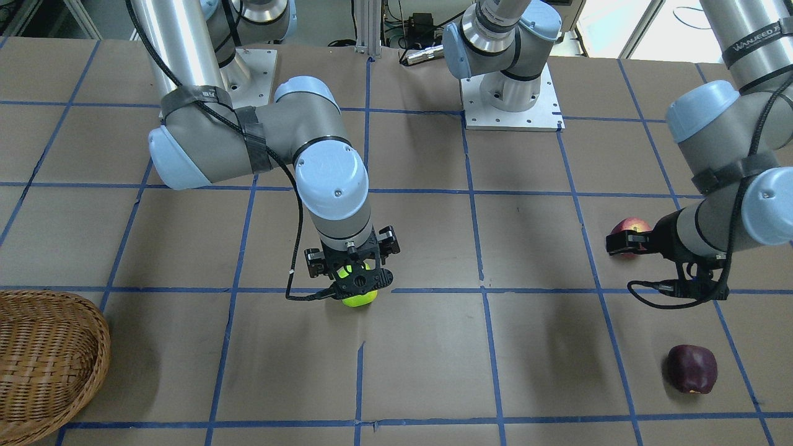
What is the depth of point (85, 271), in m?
0.845
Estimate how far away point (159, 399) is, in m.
0.739
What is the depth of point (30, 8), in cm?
232.1
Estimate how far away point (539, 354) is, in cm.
80.7
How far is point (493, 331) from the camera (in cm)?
82.5
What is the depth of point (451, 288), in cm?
86.6
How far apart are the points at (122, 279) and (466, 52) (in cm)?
82.3
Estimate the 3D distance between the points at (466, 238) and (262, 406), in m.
0.507
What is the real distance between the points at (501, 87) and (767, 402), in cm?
83.3
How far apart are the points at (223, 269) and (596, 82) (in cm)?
106.2
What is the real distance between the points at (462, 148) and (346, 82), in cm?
36.5
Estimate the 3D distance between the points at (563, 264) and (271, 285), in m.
0.600
